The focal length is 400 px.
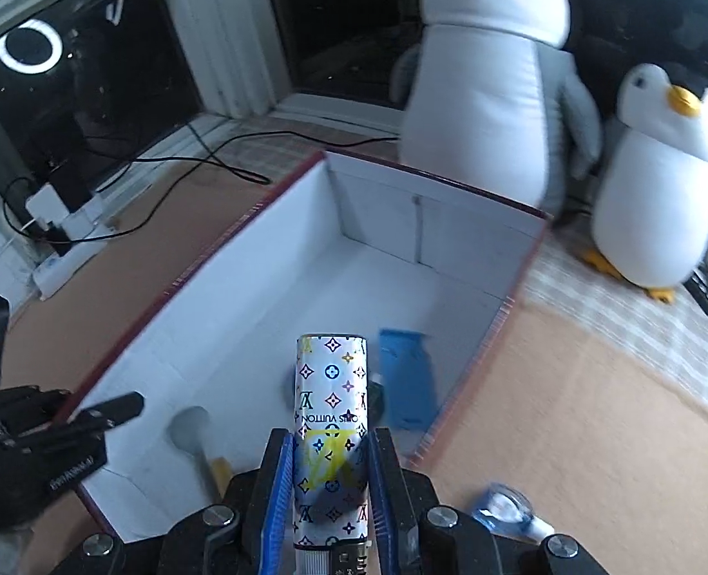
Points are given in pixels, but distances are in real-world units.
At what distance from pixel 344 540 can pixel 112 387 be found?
19.4 centimetres

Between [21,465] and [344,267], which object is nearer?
[21,465]

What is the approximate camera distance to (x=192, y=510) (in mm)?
235

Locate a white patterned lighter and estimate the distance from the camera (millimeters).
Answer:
(331, 406), 112 millimeters

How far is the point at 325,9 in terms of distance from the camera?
0.467 metres

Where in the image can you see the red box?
[488,331]

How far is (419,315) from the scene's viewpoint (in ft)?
1.065

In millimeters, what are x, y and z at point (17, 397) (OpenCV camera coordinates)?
(-220, 64, 184)

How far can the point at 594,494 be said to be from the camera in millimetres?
213

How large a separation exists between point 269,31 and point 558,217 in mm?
495

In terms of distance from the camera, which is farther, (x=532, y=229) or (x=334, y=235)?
(x=334, y=235)

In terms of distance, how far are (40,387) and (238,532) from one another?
40.6 centimetres

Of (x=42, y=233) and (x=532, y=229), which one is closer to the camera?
(x=532, y=229)

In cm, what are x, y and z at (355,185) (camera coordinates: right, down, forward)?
(0.2, -8.8, 33.2)

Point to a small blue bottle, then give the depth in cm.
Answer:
(508, 509), 20.3 cm

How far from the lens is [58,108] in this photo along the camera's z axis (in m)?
0.407

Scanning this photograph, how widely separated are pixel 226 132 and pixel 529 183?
48.7 centimetres

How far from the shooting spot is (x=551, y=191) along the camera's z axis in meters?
0.335

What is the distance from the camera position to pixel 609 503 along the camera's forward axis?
0.205 meters

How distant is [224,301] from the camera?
0.289 m
